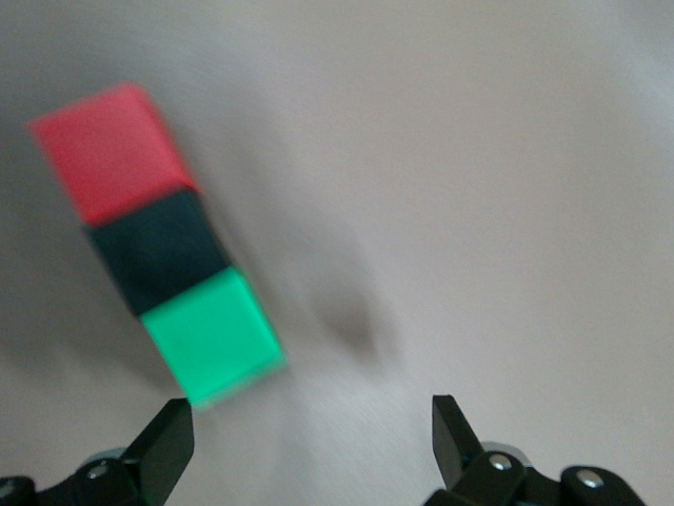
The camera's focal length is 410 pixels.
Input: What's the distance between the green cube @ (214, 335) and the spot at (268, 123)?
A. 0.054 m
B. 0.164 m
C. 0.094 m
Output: C
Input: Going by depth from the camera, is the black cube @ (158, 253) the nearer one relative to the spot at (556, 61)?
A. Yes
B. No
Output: A
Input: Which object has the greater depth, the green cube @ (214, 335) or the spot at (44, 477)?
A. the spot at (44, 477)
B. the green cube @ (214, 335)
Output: A
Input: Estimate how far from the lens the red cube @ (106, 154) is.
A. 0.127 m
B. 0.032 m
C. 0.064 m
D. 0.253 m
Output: A
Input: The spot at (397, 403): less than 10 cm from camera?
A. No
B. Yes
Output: A
